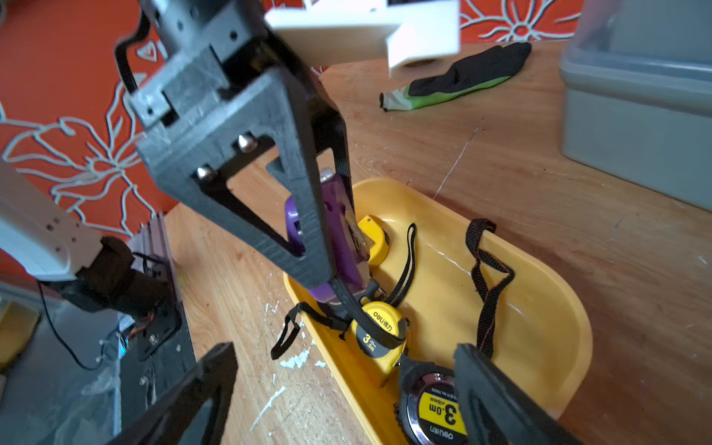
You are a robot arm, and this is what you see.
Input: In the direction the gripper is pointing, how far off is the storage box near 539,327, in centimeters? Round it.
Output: 9 centimeters
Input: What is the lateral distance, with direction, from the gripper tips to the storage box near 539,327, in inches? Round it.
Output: right 6 inches
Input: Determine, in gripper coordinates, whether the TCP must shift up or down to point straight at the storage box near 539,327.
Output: down
